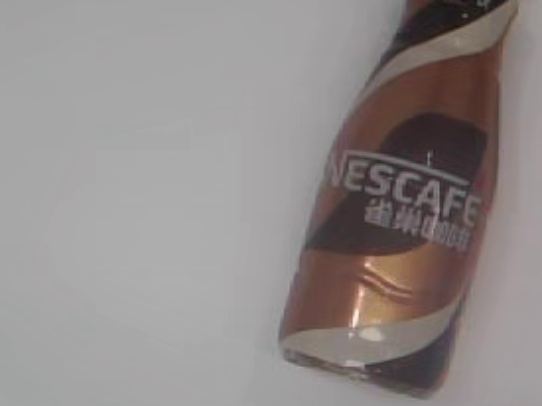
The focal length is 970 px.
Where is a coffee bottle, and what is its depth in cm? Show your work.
Position in the image: (403, 203)
Edge pixels: (349, 113), (496, 155)
Apparent size = √((496 - 349)² + (155 - 113)²) = 153 px
Real size ≈ 4.9 cm
Distance = focal length × real size / apparent size = 970 × 4.9 / 153 = 31.1 cm
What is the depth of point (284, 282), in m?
0.353
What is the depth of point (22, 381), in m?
0.363
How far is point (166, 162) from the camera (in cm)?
35.9
